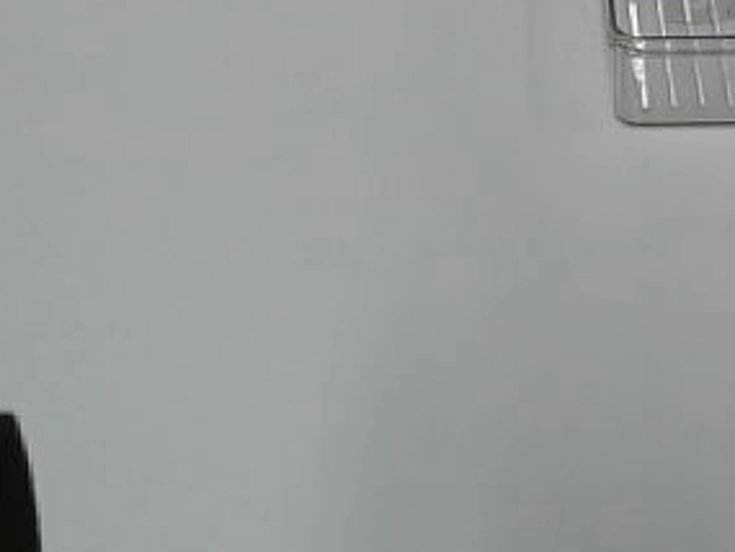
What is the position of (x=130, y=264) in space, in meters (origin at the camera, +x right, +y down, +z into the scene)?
(-0.080, -0.005, 0.447)

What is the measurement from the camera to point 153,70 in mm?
500

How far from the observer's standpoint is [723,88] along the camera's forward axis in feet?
1.49

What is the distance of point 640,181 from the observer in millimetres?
451

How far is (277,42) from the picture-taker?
0.51 metres

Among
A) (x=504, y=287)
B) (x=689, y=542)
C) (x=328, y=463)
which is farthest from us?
(x=504, y=287)

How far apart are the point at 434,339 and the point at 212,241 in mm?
88

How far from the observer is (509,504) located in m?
0.38

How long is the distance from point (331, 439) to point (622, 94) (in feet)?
0.56

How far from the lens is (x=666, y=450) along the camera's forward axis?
38.9cm

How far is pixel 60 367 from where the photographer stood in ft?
1.40

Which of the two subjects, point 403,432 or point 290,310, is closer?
point 403,432

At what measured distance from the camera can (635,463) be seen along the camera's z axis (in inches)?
15.25

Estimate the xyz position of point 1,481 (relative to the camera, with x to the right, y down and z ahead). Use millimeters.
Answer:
(-31, 18, 118)

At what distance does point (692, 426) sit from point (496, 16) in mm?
196

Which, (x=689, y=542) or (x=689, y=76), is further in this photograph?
(x=689, y=76)

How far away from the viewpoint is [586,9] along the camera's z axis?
1.655 ft

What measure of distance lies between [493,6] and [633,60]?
87 mm

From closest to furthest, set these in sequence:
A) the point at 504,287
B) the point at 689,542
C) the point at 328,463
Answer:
the point at 689,542, the point at 328,463, the point at 504,287

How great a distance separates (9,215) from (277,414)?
5.07 inches

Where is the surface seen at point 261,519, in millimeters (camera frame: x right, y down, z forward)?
(-30, 71, 388)

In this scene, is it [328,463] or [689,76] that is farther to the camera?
[689,76]

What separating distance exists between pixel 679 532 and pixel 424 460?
79mm
